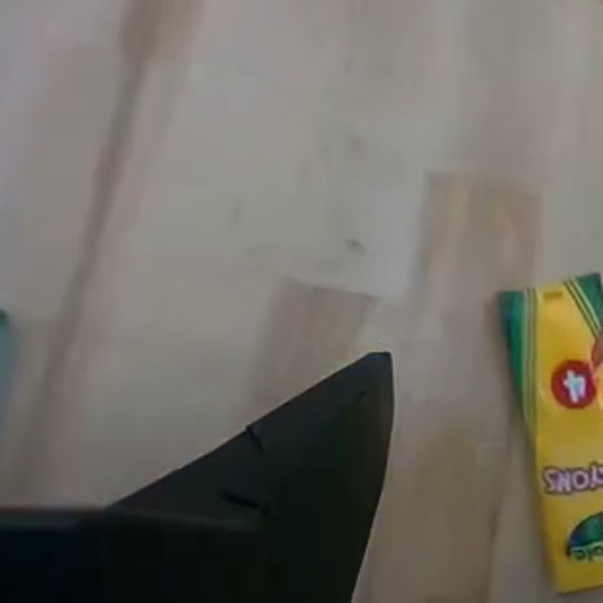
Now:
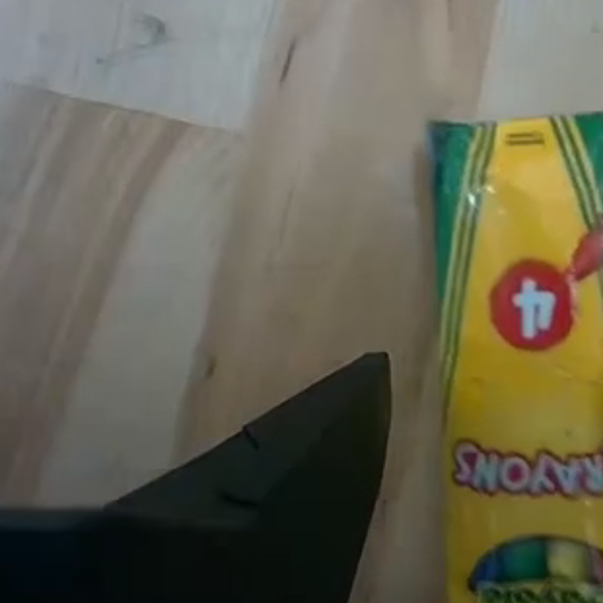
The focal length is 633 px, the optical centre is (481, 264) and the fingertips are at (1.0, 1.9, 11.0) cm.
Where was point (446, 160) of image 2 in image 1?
[512, 311]
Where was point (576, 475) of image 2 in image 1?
out of view
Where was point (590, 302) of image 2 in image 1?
out of view
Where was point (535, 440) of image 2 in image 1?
[588, 458]
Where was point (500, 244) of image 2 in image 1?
[551, 353]
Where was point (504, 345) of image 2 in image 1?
[562, 408]
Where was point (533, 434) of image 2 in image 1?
[586, 455]
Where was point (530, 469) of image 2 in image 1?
[588, 475]
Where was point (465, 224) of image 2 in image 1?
[530, 344]
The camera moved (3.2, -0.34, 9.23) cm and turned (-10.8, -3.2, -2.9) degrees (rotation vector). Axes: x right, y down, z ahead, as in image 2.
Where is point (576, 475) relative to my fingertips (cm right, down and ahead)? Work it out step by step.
Same point in image 1: out of view, so can't triangulate
Depth ≈ 10.7 cm
Right of the camera = (x - centre x) × depth / focal length = (576 - 481) × 10.7 / 633 = 1.6 cm
Down from the camera = (y - centre y) × depth / focal length = (475 - 264) × 10.7 / 633 = 3.6 cm
Offset = (right, down, depth) - fingertips = (1.6, 3.6, 10.7) - (1.0, 1.9, 11.0) = (0.6, 1.7, -0.3) cm
Between the fingers? maybe
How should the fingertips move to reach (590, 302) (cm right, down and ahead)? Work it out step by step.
Same point in image 1: out of view, so can't triangulate
Depth ≈ 10.7 cm
Right of the camera = (x - centre x) × depth / focal length = (590 - 481) × 10.7 / 633 = 1.8 cm
Down from the camera = (y - centre y) × depth / focal length = (302 - 264) × 10.7 / 633 = 0.6 cm
Offset = (right, down, depth) - fingertips = (1.8, 0.6, 10.7) - (1.0, 1.9, 11.0) = (0.8, -1.3, -0.3) cm
Between the fingers? maybe
